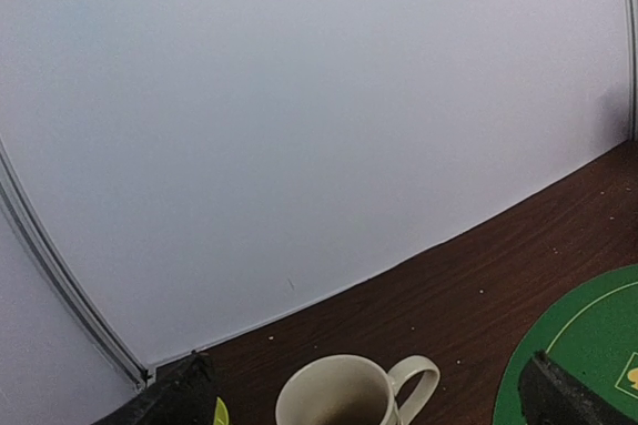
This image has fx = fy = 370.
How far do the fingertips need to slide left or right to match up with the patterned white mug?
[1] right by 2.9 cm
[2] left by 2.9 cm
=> 2
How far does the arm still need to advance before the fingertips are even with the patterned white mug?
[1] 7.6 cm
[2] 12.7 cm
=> 2
